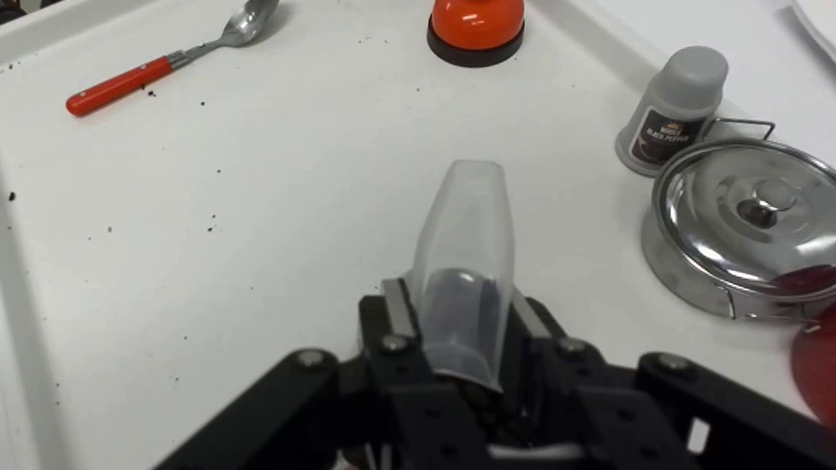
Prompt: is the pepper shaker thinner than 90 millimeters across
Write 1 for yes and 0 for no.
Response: 1

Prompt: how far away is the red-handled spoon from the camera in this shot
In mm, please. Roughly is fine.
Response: About 440 millimeters

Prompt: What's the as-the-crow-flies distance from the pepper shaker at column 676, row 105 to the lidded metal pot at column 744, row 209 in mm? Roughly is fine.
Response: About 66 millimeters

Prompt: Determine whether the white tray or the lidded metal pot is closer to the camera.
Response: The lidded metal pot

